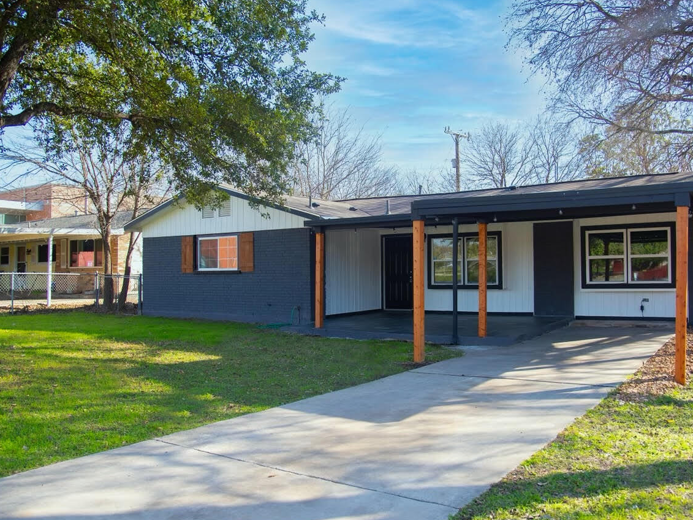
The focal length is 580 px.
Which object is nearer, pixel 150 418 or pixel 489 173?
pixel 150 418

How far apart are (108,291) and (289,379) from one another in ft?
41.5

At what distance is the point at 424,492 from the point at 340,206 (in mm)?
12862

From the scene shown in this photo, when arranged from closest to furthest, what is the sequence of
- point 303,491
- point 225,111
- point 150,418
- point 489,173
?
point 303,491
point 150,418
point 225,111
point 489,173

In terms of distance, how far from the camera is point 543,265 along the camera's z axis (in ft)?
44.8

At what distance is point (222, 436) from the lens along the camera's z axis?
17.5 ft

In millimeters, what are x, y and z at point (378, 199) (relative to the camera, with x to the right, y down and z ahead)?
(1078, -1981, 18924)

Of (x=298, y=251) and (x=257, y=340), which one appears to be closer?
(x=257, y=340)

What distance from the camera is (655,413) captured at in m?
5.62

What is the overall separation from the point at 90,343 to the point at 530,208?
8.47 meters

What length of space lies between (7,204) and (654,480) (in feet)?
108

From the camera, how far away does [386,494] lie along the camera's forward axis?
388 centimetres

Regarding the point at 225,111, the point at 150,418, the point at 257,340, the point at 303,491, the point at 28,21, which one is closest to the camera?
the point at 303,491

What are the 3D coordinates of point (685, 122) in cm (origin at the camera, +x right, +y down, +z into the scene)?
(1043, -422, 1730)

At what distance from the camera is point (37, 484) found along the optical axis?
4212mm

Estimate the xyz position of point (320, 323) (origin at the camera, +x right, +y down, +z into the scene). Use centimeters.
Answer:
(-56, 140, 1279)

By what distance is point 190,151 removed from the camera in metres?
10.6

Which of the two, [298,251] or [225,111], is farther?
[298,251]

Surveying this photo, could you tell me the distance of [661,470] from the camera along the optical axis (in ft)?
13.4

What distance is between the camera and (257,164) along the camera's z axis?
34.9 ft

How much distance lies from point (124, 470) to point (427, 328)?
842cm

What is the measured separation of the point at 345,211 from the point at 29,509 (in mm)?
11812

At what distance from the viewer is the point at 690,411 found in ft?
18.5
